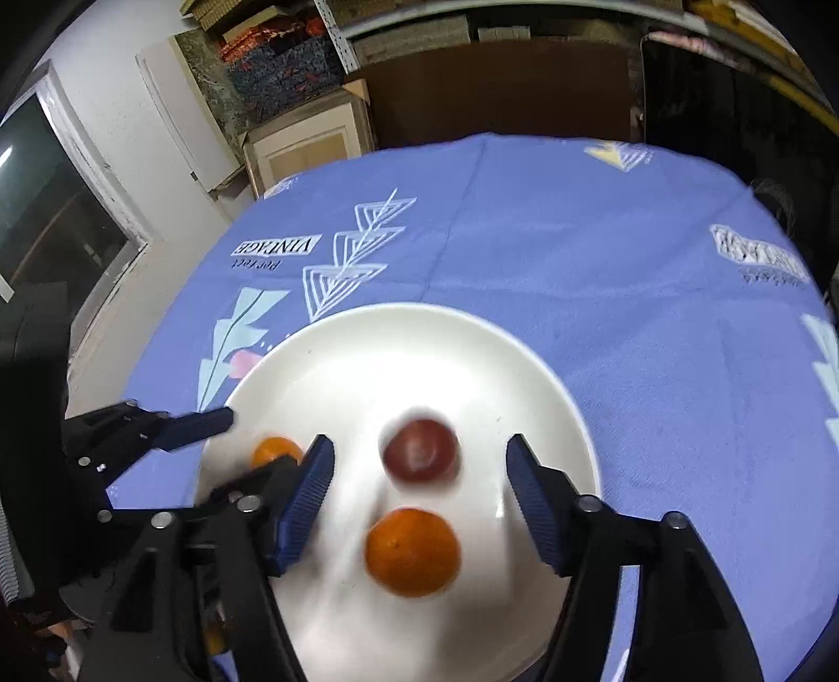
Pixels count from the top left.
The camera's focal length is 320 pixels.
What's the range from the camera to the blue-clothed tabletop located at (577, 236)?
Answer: Around 254 mm
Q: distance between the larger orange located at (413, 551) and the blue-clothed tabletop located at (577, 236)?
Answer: Around 275 mm
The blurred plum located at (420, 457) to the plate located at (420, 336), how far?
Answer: Around 83 mm
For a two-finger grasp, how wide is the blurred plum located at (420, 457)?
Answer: Around 40 mm
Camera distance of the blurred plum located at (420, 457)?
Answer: Around 160 mm
